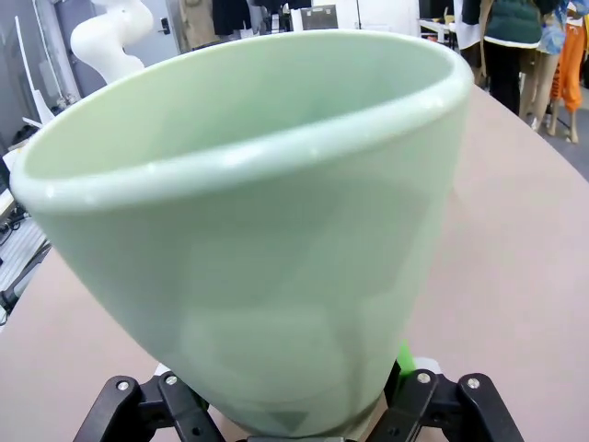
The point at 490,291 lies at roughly 19 cm from the camera.
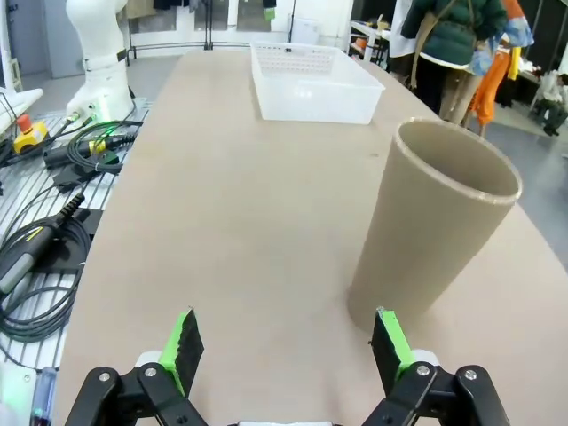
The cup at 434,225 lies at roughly 16 cm from the camera.
